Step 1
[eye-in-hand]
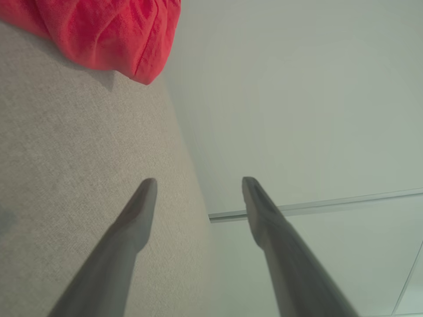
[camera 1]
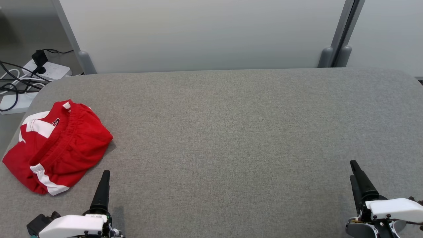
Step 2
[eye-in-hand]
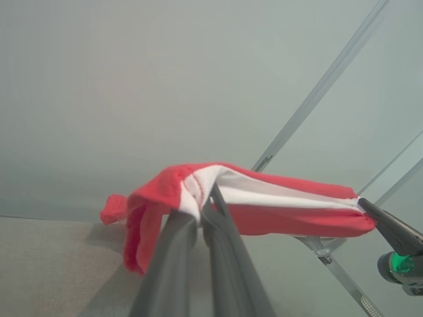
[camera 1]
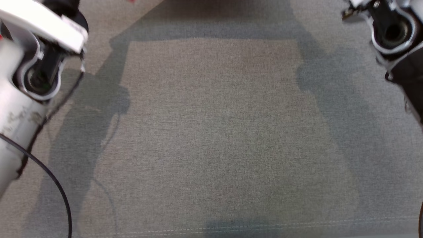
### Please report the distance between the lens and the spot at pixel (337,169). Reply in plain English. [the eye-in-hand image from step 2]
Depth: 1.079 metres.

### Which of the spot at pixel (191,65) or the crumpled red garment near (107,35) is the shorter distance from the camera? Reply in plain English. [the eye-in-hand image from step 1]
It looks like the crumpled red garment near (107,35) is nearer.

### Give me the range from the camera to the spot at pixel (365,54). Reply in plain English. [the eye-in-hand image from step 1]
0.589 metres, roughly.

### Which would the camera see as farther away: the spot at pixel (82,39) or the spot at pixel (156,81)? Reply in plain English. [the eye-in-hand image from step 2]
I'd go with the spot at pixel (156,81).

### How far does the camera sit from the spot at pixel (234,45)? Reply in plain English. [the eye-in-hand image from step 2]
Estimated at 0.479 metres.

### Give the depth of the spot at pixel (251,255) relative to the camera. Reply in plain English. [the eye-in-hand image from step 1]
It's roughly 1.102 metres from the lens.

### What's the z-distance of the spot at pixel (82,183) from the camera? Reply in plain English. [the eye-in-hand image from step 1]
About 0.161 metres from the camera.

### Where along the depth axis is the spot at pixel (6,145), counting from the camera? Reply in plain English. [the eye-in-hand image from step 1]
It's 0.114 metres away.

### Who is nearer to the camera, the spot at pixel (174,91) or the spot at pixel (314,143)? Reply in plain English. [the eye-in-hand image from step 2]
That's the spot at pixel (174,91).

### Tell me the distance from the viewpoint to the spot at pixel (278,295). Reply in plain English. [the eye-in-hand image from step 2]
Looks like 0.432 metres.

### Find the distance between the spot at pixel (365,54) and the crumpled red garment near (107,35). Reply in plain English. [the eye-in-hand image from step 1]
~0.695 metres

